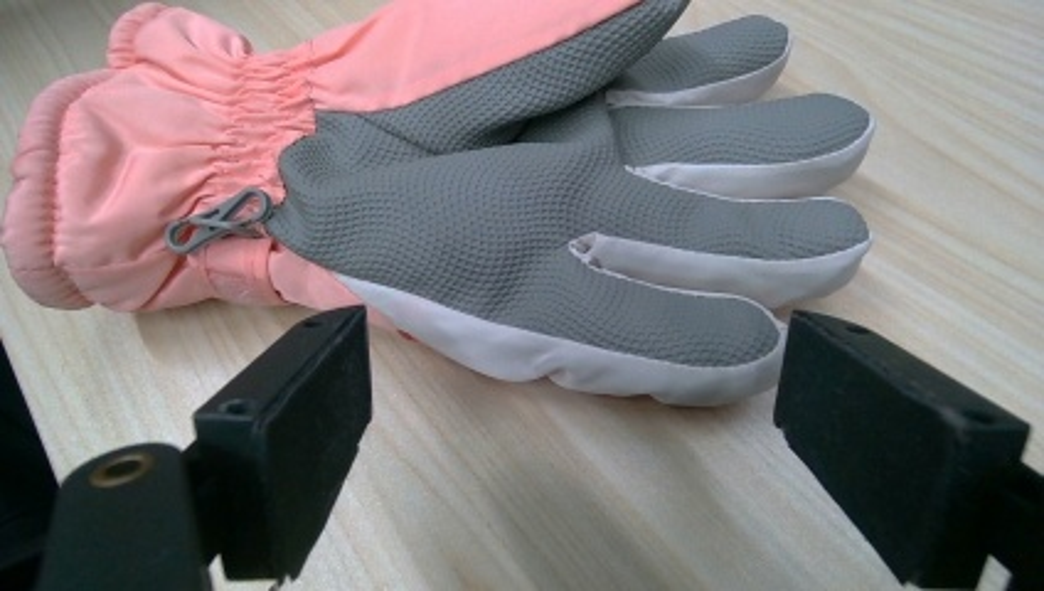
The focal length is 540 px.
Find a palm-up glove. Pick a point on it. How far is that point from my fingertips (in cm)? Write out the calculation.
Where the fingertips would meet: pixel (563, 326), depth ≈ 11.2 cm
Palm-up glove: pixel (491, 190), depth ≈ 12.6 cm
Ahead = object depth − fingertip depth = 12.6 − 11.2 = 1.4 cm
Right of the fingertips ≈ -1.6 cm
Down from the fingertips ≈ -3.1 cm
Distance = √(ahead² + right² + down²) = √(1.4² + (-1.6)² + (-3.1)²) = 3.8 cm
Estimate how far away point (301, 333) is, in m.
0.085
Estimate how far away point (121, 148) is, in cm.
13.2
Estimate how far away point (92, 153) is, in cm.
12.8
